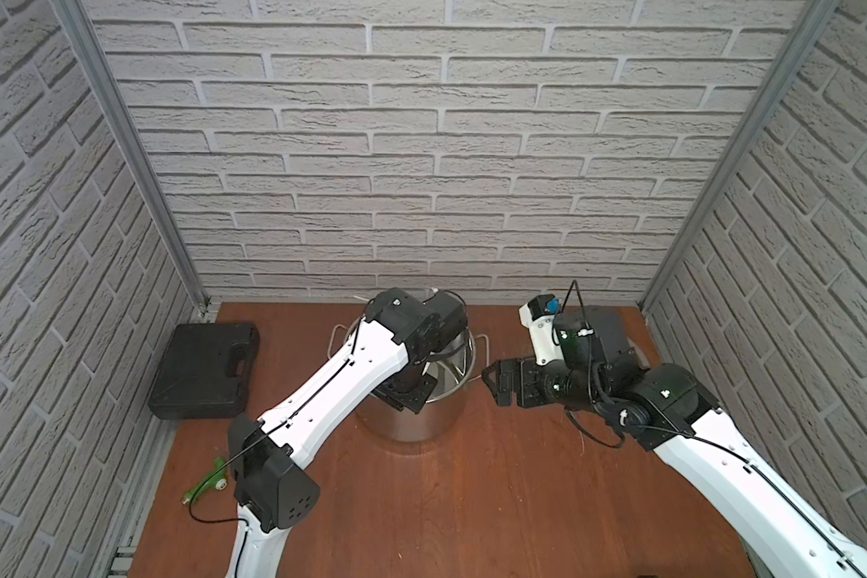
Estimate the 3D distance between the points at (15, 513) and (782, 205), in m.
1.33
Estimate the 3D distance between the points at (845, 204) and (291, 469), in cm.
88.9
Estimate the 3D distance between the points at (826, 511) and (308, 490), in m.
0.81
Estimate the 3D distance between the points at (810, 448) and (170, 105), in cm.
127.6
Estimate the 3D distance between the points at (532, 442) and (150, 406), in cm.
79.9
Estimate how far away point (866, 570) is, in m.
0.40
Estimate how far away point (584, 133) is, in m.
0.92
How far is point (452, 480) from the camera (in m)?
0.93
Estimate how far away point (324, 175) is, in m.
1.00
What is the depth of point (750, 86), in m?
0.85
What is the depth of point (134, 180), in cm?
96.2
